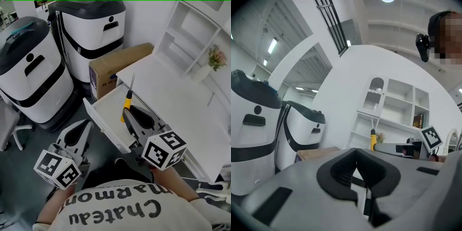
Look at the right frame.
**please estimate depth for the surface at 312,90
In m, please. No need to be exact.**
Looks like 4.26 metres.

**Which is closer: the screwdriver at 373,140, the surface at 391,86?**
The screwdriver at 373,140 is nearer the lens.

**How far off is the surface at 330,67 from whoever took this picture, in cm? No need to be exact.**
172 centimetres or so.

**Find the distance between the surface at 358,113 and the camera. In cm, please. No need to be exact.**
Maybe 84 centimetres.

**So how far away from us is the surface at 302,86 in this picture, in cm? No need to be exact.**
About 435 centimetres from the camera.

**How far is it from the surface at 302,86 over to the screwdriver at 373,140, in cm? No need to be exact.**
roughly 571 centimetres

